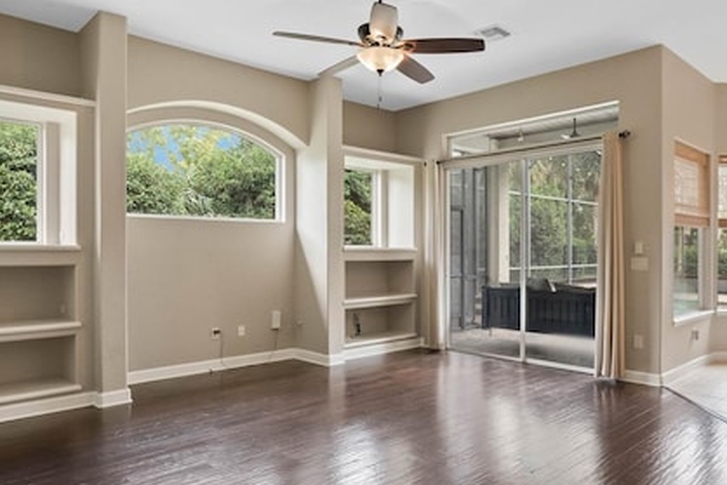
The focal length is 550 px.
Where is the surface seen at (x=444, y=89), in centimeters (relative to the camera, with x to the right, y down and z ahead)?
(99, -183, 671)

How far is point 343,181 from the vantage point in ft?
21.6

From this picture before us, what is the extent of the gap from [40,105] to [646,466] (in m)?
5.07

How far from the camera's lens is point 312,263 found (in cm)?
642

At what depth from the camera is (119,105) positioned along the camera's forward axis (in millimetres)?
4862

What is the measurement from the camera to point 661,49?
507 centimetres

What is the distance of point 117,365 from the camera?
478 centimetres

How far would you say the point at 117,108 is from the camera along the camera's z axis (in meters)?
4.86

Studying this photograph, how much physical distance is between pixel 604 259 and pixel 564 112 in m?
1.64

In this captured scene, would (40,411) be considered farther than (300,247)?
No

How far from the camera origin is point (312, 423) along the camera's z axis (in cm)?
417

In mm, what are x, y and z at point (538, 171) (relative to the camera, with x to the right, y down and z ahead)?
(1993, -803, 6203)

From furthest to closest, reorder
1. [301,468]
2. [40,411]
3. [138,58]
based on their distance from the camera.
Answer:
[138,58], [40,411], [301,468]

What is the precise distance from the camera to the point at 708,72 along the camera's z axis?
575 centimetres

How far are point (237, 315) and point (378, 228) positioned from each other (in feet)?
7.87

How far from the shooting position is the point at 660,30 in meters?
4.75

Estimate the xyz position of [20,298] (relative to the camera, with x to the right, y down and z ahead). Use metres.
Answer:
(-2.83, 0.47, 4.80)

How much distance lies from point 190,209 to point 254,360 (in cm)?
180

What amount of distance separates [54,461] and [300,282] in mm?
3410

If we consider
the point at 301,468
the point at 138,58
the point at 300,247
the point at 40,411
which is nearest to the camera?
the point at 301,468

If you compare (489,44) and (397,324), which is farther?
(397,324)

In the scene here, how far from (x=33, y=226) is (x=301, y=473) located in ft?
11.2

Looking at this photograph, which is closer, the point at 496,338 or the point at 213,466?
the point at 213,466
